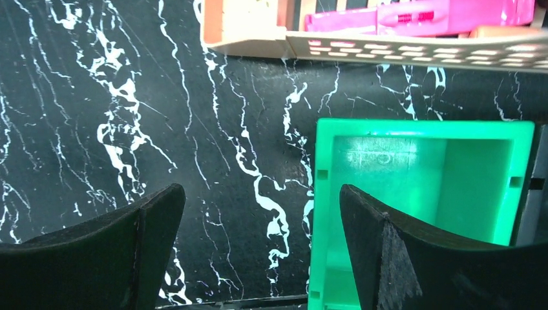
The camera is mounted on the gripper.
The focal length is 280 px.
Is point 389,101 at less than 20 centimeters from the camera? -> no
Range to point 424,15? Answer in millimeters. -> The depth is 200 millimeters.
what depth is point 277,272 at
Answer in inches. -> Somewhere near 11.4 inches.
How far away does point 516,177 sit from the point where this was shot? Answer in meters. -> 0.162 meters from the camera.
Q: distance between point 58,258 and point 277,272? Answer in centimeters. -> approx 25.1 centimeters
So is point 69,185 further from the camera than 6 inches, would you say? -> yes
